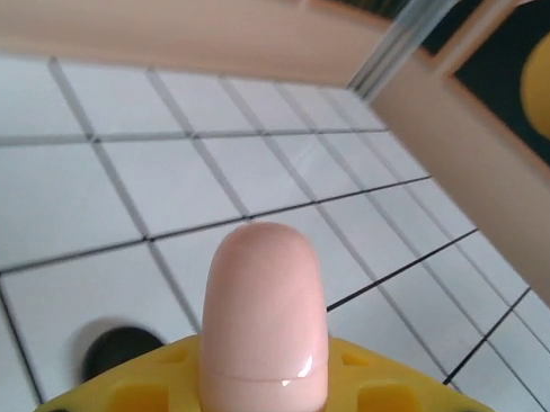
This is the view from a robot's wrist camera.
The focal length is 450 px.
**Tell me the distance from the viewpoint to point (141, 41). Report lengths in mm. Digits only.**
462

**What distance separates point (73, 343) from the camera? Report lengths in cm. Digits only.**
23.9

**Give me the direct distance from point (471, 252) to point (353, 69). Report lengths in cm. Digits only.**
36.5

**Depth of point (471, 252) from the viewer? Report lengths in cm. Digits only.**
58.3

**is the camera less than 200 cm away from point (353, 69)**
Yes.

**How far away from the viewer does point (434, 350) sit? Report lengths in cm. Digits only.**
40.6

